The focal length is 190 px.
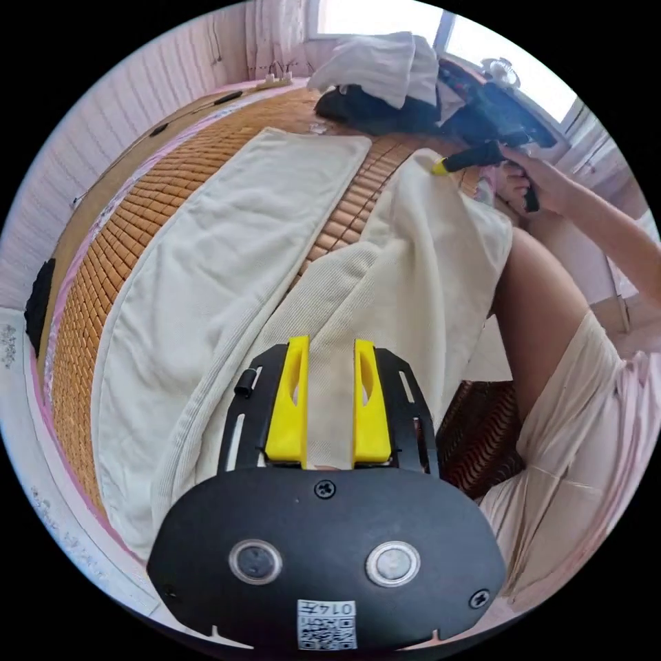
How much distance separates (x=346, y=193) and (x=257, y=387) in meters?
0.280

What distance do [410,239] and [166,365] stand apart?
1.050ft

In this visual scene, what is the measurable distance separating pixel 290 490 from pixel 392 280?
193 mm

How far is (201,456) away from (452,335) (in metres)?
0.303

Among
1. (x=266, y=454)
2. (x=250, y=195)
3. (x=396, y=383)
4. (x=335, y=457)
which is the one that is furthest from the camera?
(x=250, y=195)

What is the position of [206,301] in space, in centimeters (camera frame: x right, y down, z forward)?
(-14.7, -4.1, 19.1)

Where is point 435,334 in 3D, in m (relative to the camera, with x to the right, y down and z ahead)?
(0.097, -0.003, 0.173)

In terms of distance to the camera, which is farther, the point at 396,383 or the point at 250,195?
the point at 250,195

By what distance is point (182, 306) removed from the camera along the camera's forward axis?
0.189 metres

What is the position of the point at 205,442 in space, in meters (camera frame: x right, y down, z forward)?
(-0.132, 0.107, 0.154)

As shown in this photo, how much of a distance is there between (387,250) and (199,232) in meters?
0.257

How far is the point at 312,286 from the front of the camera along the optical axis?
0.185 m

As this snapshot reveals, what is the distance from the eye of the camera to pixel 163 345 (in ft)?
0.580

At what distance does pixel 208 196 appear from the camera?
22.3cm

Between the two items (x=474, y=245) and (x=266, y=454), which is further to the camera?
(x=474, y=245)

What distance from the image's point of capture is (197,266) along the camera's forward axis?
20.0 cm

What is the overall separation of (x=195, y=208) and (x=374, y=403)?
36.4 centimetres

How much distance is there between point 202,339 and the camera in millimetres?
181

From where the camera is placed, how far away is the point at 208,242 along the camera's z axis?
0.207 m

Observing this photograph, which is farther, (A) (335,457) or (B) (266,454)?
(A) (335,457)

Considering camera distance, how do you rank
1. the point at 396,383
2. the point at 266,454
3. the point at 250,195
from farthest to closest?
the point at 250,195 → the point at 396,383 → the point at 266,454

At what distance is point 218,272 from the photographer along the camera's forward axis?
19.8 cm

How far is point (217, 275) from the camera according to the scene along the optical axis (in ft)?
0.649
